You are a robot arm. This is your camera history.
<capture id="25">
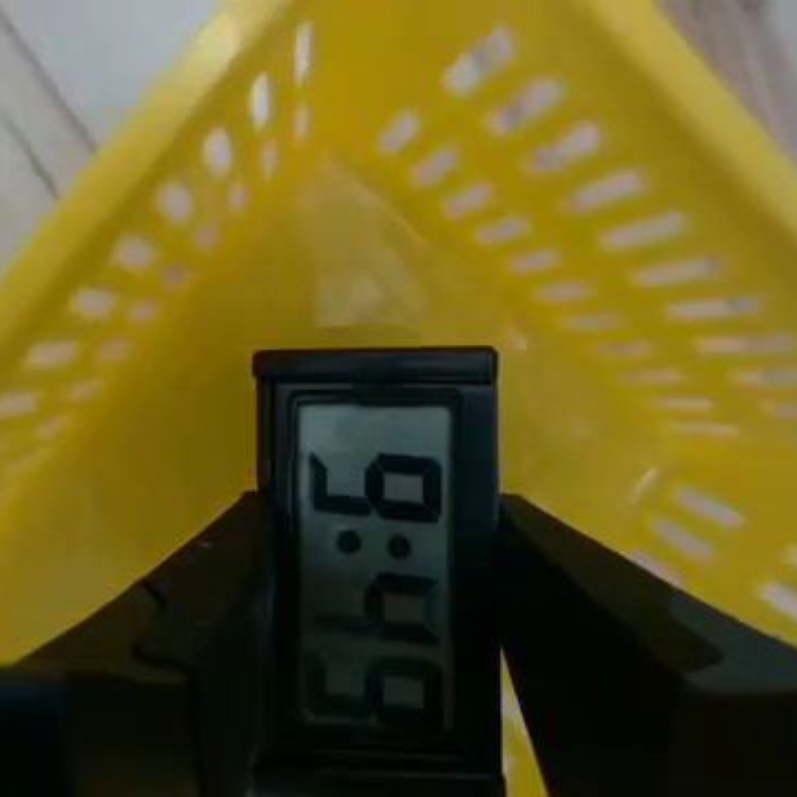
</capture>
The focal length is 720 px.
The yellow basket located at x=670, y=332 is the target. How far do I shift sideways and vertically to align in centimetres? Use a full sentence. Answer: For a straight-on approach to the yellow basket located at x=670, y=332, shift the end effector 4.2 cm right and 2.8 cm up.
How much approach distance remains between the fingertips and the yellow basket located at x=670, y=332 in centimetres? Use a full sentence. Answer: Along the tool axis, the yellow basket located at x=670, y=332 sits beyond the tool tip by 0.7 cm.
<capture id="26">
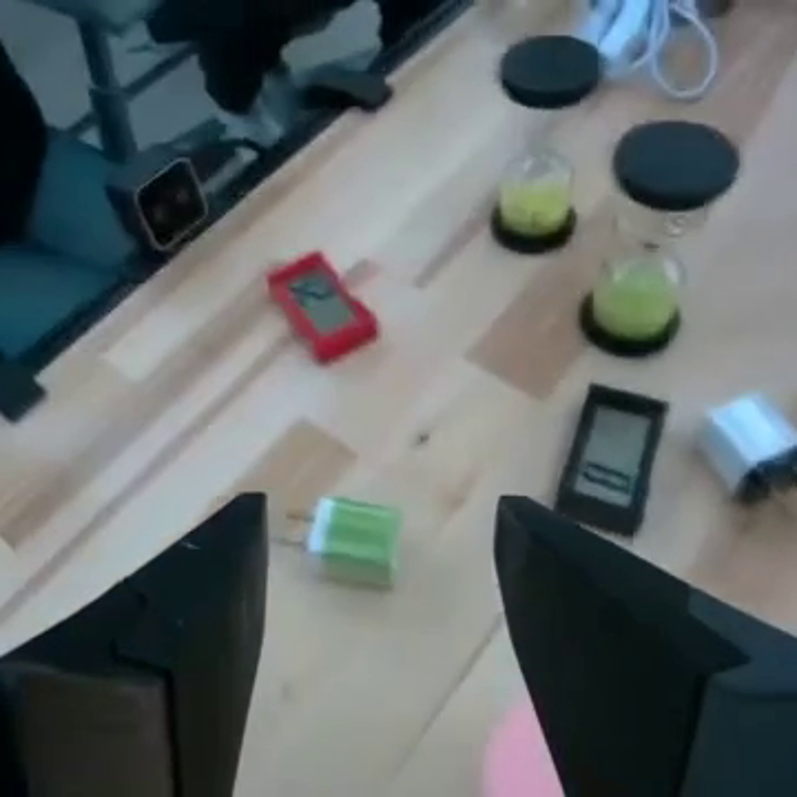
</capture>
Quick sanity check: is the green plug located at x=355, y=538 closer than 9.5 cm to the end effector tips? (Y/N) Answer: N.
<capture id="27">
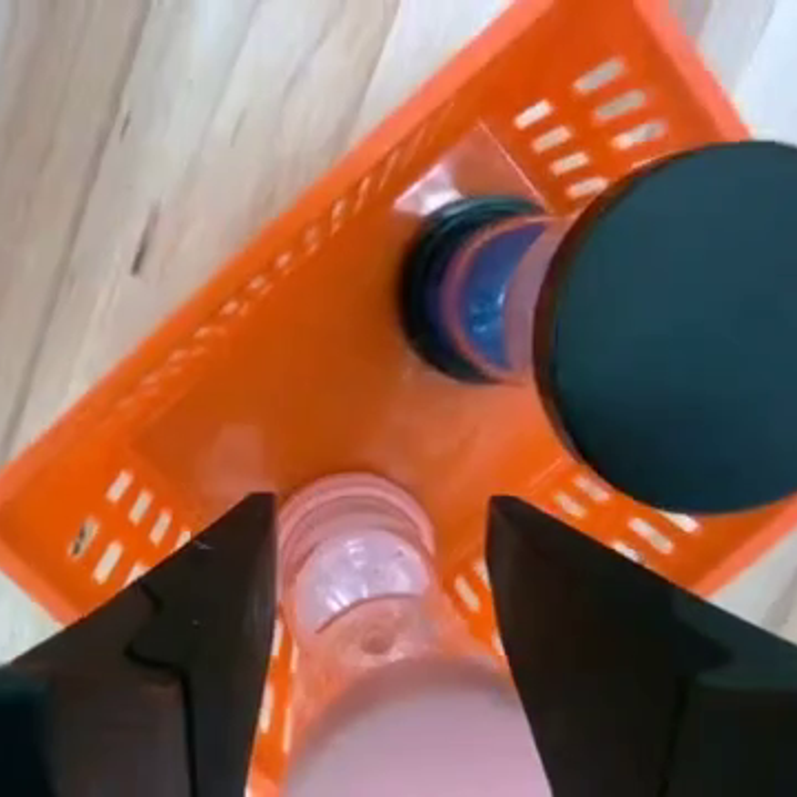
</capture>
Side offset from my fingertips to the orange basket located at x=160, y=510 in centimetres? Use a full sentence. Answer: The sideways correction needed to align the end effector with the orange basket located at x=160, y=510 is 5.0 cm left.
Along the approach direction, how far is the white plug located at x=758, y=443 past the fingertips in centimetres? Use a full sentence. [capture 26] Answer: For the fingertips to be even with the white plug located at x=758, y=443, the arm must advance 16.3 cm.
